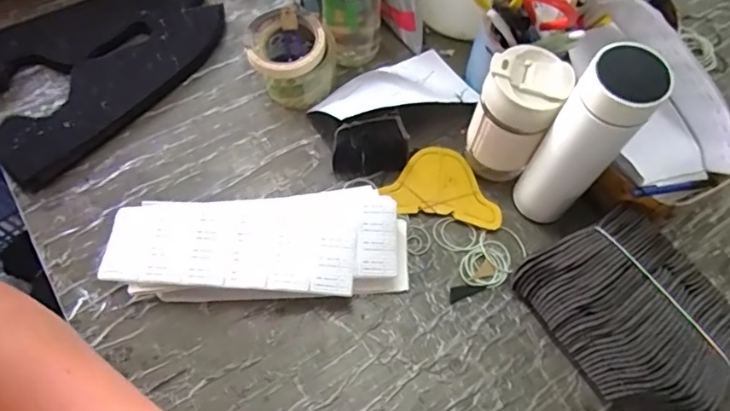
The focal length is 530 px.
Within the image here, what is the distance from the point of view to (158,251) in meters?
0.53

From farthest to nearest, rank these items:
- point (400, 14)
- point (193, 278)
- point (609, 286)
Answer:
point (400, 14) > point (193, 278) > point (609, 286)

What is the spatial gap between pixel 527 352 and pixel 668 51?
33.0cm

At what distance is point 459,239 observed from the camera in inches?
23.47

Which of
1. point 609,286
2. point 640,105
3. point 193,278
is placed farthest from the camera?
point 193,278

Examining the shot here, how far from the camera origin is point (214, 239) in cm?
53.9

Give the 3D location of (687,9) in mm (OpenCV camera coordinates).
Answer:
(453, -274, 739)

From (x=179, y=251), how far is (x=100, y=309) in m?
0.11

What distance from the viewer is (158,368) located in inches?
20.57

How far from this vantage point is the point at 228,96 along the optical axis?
2.206 ft

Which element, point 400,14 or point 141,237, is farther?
point 400,14

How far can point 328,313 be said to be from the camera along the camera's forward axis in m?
0.56

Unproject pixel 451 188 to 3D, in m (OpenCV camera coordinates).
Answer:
(0.100, -0.019, 0.610)

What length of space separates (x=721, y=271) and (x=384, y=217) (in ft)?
1.25

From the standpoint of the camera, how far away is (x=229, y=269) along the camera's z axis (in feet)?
1.73

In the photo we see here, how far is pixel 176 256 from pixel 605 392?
44.0cm

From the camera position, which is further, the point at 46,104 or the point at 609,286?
the point at 46,104

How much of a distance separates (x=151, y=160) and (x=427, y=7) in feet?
1.28

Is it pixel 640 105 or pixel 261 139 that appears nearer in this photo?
pixel 640 105

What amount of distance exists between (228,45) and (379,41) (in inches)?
8.03

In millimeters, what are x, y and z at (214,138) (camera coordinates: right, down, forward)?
(-183, -81, 642)

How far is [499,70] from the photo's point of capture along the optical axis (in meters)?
0.50

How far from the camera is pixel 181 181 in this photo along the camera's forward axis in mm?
617
